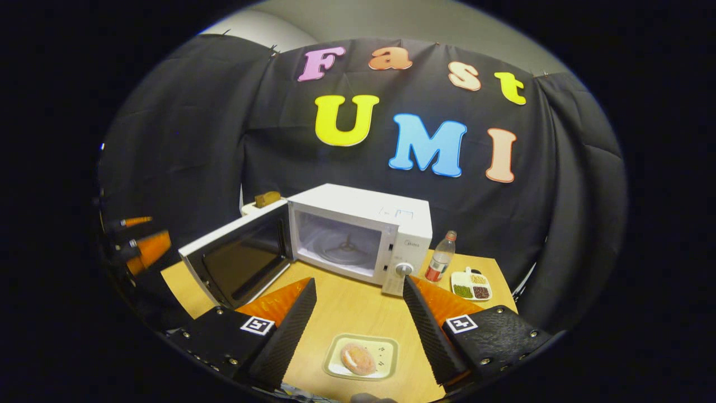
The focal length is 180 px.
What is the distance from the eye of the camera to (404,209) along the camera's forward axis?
0.51 m

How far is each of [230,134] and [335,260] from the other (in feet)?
3.22

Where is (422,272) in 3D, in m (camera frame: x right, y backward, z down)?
(0.217, -0.554, 0.263)

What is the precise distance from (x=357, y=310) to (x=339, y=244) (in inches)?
9.01

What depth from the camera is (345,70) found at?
2.294ft

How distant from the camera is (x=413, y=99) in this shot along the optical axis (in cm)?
67.2

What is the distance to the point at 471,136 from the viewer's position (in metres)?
0.64

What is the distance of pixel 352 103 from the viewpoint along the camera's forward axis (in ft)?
2.44

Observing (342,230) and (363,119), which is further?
(363,119)

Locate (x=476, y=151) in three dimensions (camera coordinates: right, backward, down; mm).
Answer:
(531, -653, -277)

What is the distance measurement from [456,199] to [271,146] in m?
1.00

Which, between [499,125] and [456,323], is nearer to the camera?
[456,323]

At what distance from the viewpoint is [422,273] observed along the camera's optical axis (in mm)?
547

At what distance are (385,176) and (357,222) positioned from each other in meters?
0.44

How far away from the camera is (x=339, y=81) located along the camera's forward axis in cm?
72.2

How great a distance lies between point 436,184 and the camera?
0.74 metres

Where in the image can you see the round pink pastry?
(358, 358)

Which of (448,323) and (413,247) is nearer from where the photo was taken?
(448,323)
